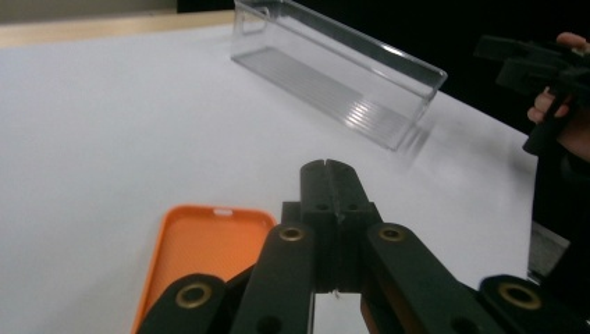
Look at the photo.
<question>Guess how far the case near (202,253) is from the lens.
[1] 18.7 cm [2] 9.6 cm</question>
<answer>[1] 18.7 cm</answer>
<question>For this image, determine the depth of the spot at (144,215).
[1] 12.2 cm [2] 7.5 cm [3] 19.9 cm [4] 32.4 cm</question>
<answer>[3] 19.9 cm</answer>
<question>What's the depth to the spot at (508,248)?
[1] 10.3 cm [2] 26.9 cm [3] 16.6 cm</question>
<answer>[2] 26.9 cm</answer>
